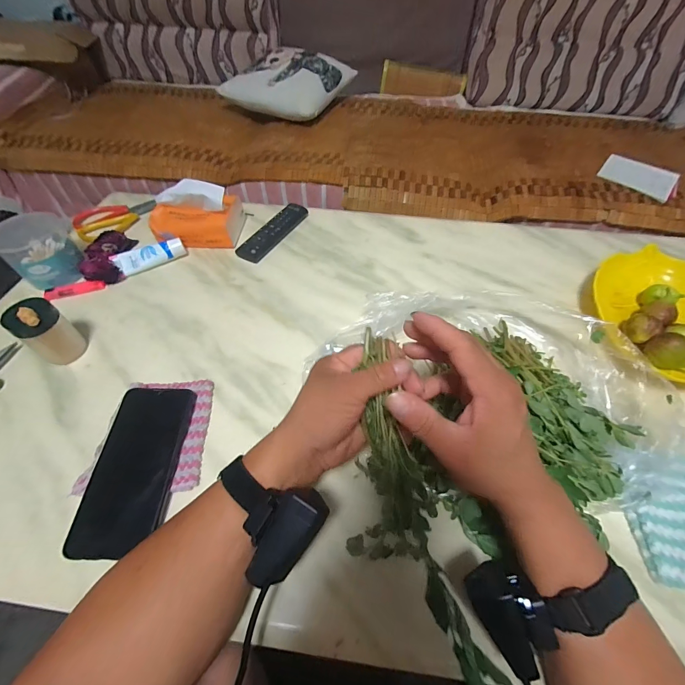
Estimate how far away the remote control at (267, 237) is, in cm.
59.7
